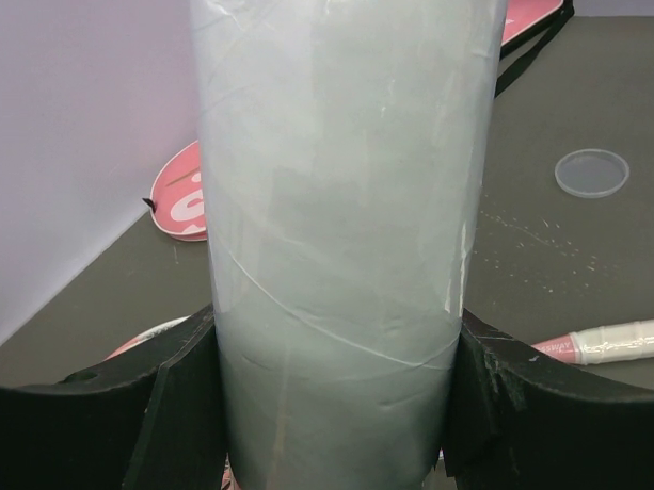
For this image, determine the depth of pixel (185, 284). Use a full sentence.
The camera sees pixel (185, 284) at a depth of 20.9 in.
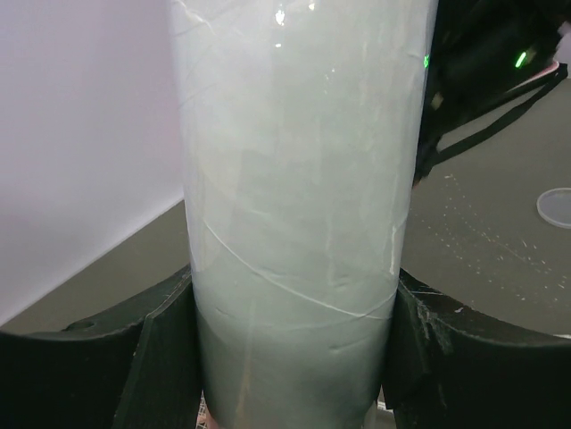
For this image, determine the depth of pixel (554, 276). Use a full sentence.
The camera sees pixel (554, 276) at a depth of 14.8 in.
